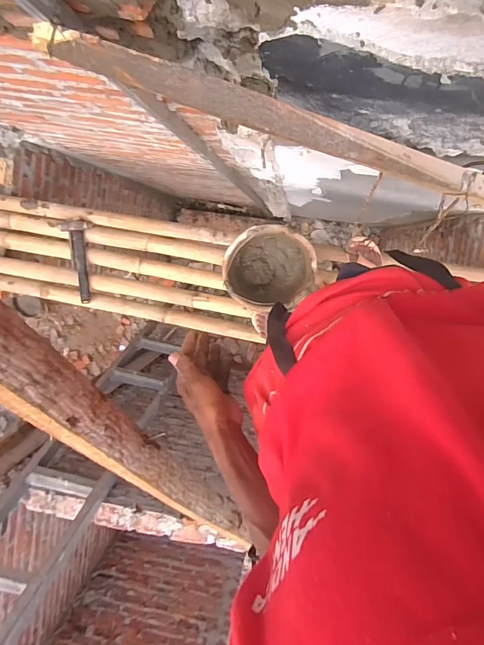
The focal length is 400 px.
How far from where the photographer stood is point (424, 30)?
0.357 metres

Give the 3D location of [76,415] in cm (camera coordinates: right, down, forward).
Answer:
(-16.2, 8.5, 42.4)

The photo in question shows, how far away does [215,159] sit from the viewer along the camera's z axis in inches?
46.74

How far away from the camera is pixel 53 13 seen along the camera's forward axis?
417 millimetres

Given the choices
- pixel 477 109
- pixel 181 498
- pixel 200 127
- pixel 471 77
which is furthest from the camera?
pixel 200 127

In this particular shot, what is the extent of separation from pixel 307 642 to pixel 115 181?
93.88 inches

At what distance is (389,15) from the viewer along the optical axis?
0.341m

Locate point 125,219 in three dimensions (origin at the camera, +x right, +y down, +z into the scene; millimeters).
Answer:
(-416, -390, 1432)

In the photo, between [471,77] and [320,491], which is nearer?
[320,491]

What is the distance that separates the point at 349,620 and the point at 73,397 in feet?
1.019

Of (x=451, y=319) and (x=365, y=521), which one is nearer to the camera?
(x=365, y=521)

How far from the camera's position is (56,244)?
1559 millimetres

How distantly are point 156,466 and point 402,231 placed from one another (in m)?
2.197

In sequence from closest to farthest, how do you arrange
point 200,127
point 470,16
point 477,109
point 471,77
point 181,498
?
1. point 470,16
2. point 471,77
3. point 477,109
4. point 181,498
5. point 200,127

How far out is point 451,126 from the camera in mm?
533

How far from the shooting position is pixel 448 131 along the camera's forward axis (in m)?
0.540

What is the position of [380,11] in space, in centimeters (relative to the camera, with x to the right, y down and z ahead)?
(13.5, -30.4, 33.7)

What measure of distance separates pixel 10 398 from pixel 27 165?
60.06 inches

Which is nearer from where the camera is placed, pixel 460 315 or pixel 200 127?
pixel 460 315

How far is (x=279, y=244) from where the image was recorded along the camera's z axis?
1.285 m

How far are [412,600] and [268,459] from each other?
0.919ft

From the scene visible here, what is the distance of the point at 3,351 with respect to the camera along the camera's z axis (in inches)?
13.41

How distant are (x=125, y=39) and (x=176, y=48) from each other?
7.0cm
